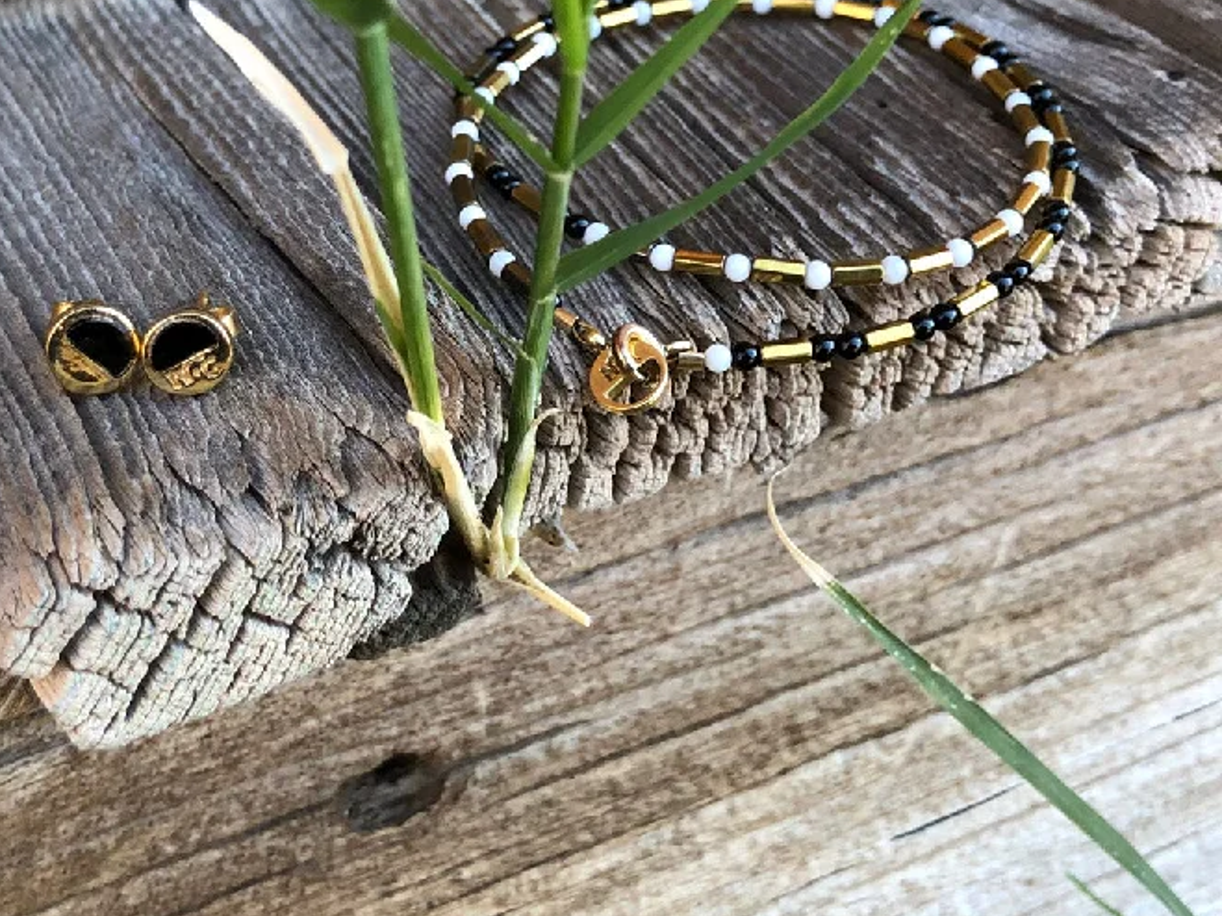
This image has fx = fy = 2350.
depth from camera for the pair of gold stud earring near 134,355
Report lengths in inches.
9.3 in, roughly.
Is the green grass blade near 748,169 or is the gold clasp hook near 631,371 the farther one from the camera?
The gold clasp hook lies farther out.
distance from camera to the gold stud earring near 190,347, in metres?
That's 0.237 m.
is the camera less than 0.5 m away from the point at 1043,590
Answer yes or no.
yes
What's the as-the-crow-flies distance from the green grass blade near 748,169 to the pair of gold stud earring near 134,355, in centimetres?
6.7 cm
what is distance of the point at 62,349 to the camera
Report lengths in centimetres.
Its depth is about 23.5 cm.
